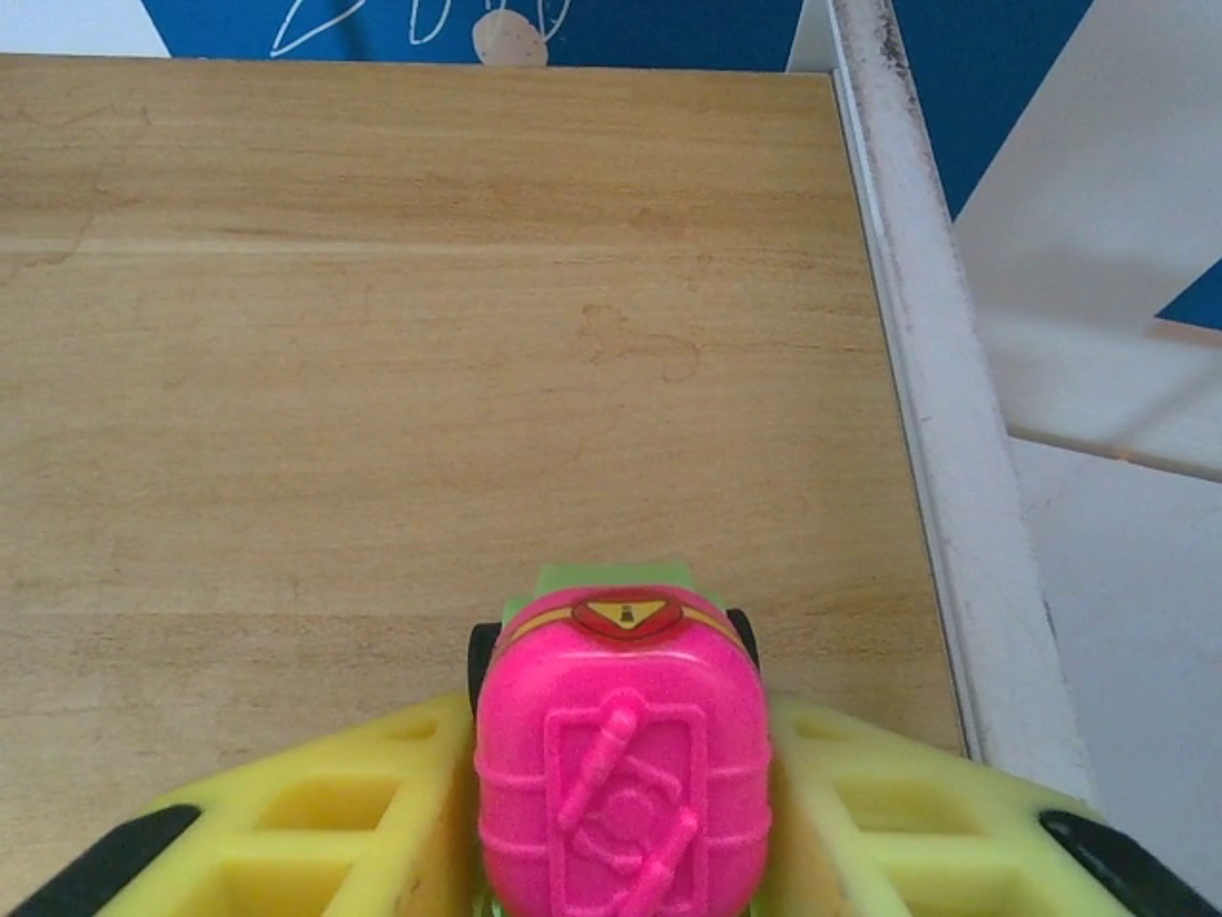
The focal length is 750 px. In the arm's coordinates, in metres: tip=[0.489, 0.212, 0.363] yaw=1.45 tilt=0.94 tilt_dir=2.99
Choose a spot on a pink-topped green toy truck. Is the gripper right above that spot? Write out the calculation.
Pink-topped green toy truck: pixel (623, 765)
Where the gripper would land: (618, 726)
Error right in the picture ~ -0.001 m
Error up in the picture ~ -0.007 m
Picture right, in the arm's axes = (cos(yaw), sin(yaw)) = (cos(1.45), sin(1.45)) = (0.121, 0.993)
Picture up, in the arm's axes = (-sin(yaw), cos(yaw)) = (-0.993, 0.121)
Move = error right * picture right + error up * picture up = -0.001 * (0.121, 0.993) + (-0.007) * (-0.993, 0.121) = (0.007, -0.002) m
New position = tip + move = (0.489, 0.212) + (0.007, -0.002) = (0.496, 0.210) m
Distance to move = sqrt(0.007**2 + (-0.002)**2) = 0.007 m
Lined up (within 0.02 m)? 0.007 < 0.02, so yes
